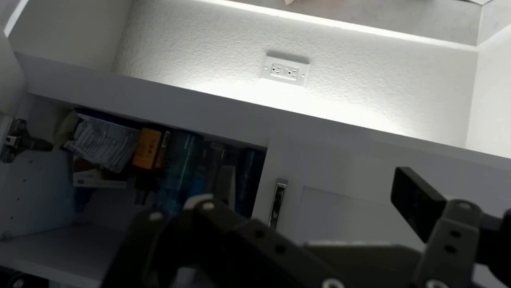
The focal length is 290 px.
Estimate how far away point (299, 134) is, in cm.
40.2
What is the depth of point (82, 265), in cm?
45.4
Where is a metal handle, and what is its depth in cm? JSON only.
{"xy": [281, 185], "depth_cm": 35.6}
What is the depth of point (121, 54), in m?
0.78
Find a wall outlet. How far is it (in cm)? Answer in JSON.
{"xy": [286, 71], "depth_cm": 75.8}
